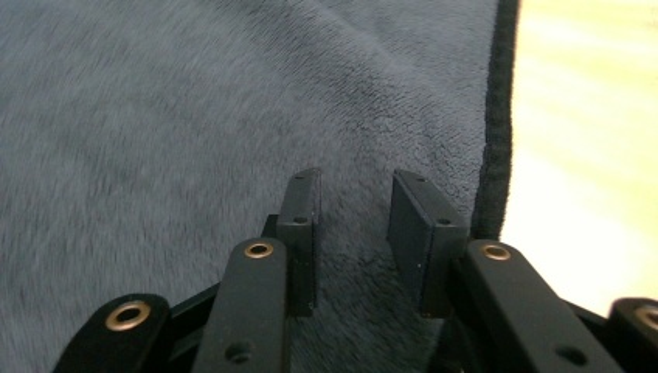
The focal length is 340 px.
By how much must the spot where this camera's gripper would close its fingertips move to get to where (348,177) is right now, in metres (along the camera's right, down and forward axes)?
(-0.002, -0.009, 0.003)

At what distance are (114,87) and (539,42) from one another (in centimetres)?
19.5

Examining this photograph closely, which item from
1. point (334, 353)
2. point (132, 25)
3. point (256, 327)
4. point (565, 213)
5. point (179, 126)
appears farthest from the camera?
point (132, 25)

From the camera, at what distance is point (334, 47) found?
0.155m

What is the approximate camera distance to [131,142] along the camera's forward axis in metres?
0.135

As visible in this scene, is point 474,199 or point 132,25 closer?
point 474,199

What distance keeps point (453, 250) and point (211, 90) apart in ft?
0.411

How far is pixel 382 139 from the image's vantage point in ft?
0.397

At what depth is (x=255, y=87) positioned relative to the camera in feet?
0.493

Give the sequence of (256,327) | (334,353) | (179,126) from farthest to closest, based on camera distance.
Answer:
(179,126), (334,353), (256,327)

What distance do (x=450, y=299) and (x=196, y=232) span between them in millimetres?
78

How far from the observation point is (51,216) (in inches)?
4.48

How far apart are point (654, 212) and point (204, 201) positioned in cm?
15.1

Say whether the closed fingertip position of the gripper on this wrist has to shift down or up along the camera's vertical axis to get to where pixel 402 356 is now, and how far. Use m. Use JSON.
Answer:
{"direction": "down", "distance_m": 0.037}

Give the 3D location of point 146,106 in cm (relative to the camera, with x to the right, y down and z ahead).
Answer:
(-8.1, -3.5, 14.9)

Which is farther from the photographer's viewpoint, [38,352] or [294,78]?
[294,78]

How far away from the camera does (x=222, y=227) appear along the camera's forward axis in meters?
0.109

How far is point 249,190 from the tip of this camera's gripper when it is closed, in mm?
37

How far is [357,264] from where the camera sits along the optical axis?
97 millimetres

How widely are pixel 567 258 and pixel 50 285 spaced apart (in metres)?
0.160

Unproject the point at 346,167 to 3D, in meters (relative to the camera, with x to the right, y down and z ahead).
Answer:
(0.006, -0.007, 0.119)

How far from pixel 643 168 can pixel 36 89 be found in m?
0.259

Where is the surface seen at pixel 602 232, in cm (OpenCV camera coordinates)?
(9.0, 1.5, 11.0)

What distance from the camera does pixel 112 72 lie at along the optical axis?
0.541ft

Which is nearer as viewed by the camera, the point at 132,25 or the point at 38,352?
the point at 38,352

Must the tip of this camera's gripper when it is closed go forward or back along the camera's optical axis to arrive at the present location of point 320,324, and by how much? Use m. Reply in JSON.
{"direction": "back", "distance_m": 0.021}

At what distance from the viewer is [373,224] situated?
103mm
